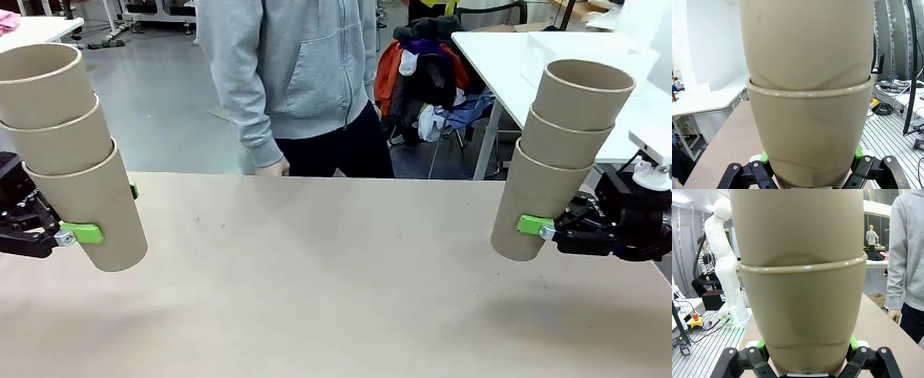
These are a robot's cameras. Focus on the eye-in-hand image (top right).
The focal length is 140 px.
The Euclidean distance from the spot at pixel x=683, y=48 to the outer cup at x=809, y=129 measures 2.12 m.
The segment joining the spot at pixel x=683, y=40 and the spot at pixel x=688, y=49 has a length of 0.16 m.
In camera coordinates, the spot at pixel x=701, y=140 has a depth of 2.12 m.
